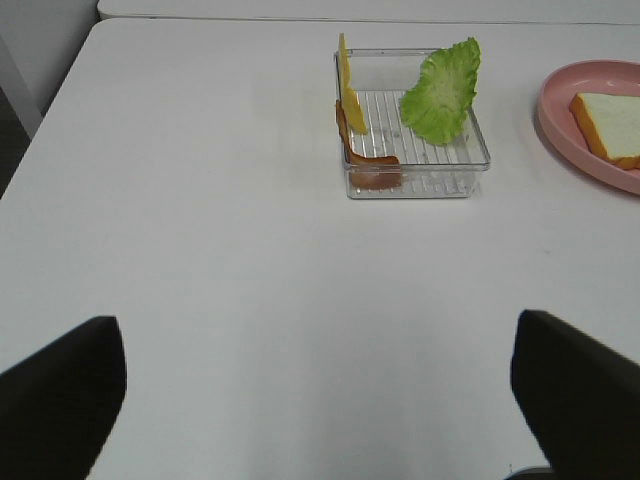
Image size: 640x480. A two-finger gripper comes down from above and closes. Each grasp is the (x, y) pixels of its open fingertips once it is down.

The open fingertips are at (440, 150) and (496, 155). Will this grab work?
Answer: Yes

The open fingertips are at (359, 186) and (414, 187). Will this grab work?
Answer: No

